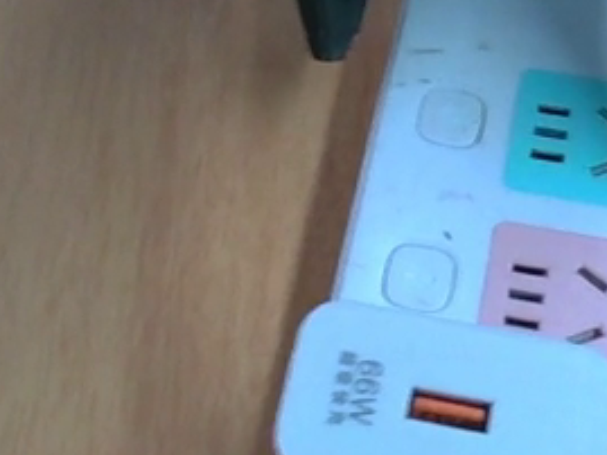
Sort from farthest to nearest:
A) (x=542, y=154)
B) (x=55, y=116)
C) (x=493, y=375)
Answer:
(x=55, y=116) > (x=542, y=154) > (x=493, y=375)

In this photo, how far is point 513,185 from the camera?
0.202m

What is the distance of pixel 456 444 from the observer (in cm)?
12.8

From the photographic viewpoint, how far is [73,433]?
22.0 cm

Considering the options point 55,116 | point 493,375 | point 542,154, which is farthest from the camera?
point 55,116

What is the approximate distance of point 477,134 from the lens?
20.8 cm

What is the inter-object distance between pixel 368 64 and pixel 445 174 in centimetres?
6.2

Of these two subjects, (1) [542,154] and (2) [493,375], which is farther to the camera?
(1) [542,154]

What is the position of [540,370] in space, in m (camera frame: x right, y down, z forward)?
(0.036, 0.022, 0.132)

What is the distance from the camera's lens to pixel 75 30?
26.9cm

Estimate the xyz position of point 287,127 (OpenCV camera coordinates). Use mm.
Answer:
(-4, -27, 249)

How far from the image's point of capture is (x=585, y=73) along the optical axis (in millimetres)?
212

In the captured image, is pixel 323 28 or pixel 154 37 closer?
pixel 323 28

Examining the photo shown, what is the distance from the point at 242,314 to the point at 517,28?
0.100 m

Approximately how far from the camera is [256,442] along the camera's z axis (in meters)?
0.214

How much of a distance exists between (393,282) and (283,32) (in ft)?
0.326

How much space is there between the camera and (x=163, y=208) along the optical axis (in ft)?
0.795

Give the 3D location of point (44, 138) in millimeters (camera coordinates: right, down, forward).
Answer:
(-70, -24, 255)

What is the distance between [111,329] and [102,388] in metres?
0.015

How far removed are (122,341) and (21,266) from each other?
0.035m

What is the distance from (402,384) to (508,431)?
0.057 ft

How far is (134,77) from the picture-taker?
10.25 inches

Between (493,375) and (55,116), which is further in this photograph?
(55,116)
